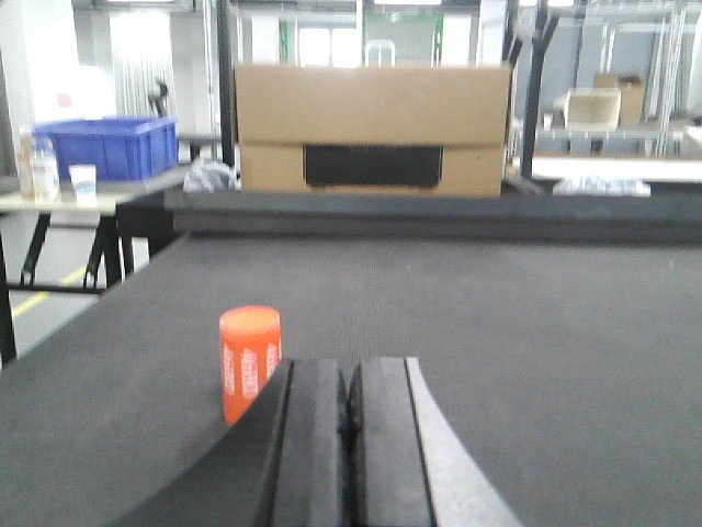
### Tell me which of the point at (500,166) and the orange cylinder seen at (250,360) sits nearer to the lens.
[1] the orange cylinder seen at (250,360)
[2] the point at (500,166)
1

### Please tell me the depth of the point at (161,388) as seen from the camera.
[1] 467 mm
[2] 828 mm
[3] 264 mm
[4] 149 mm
1

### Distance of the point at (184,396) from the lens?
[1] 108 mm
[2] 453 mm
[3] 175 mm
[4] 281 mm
2

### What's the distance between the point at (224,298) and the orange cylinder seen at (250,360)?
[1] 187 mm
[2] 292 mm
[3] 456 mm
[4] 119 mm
2

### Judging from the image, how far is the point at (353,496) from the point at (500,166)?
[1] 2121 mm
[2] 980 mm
2

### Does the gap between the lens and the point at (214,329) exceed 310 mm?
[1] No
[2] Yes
2

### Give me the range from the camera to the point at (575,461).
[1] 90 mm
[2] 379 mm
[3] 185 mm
2

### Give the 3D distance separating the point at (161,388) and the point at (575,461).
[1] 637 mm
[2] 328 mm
2

